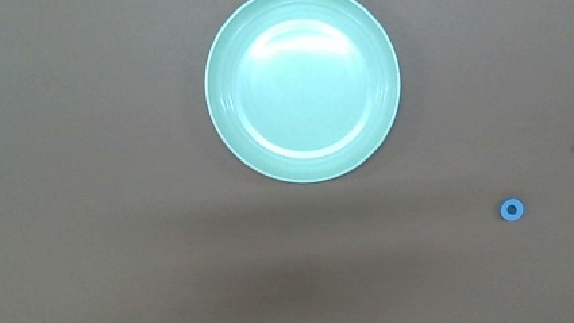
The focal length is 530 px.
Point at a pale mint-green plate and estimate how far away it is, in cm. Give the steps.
Location: (304, 81)
Endpoints: (205, 83), (400, 83)
Size in the image = 400 - 205 = 195 px
Physical size ≈ 19.5 cm
Depth = focal length * physical size / size in the image = 530 * 19.5 / 195 = 53.0 cm
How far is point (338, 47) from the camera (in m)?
0.536
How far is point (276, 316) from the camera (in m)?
0.592
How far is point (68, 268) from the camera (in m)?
0.579
